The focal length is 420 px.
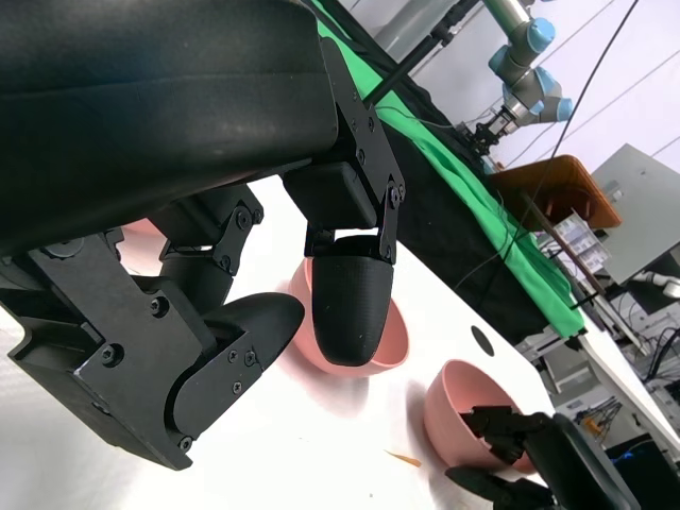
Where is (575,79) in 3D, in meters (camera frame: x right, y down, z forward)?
(0.970, -0.744, 1.763)

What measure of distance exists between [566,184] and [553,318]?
0.342 metres

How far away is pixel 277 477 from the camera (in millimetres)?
250

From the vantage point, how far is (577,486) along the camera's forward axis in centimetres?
28.7

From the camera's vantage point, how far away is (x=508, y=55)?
1.190 metres

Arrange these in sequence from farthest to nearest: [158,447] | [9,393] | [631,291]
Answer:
[631,291] → [9,393] → [158,447]

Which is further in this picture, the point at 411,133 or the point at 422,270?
the point at 411,133

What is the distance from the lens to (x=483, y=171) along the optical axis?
1.296 m

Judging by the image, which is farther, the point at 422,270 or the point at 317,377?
the point at 422,270

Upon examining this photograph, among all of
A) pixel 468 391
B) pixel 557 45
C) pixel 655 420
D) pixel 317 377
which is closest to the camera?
pixel 317 377

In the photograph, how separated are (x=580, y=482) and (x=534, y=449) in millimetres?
37

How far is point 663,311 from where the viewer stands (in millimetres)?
2897

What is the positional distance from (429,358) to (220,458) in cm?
31.9

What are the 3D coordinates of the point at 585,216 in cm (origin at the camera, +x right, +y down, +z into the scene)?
(62.2, -10.1, 108.3)

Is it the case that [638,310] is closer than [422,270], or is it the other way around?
[422,270]

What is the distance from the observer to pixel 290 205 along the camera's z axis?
1.600 feet

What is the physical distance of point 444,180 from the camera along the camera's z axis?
2.876 feet

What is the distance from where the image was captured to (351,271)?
0.136 meters

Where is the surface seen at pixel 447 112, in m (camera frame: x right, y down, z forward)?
(0.470, -0.659, 1.935)

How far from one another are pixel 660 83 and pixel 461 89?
820mm

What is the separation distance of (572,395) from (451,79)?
4.520 feet

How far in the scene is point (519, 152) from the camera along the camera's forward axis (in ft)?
5.893

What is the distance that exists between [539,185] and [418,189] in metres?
0.427
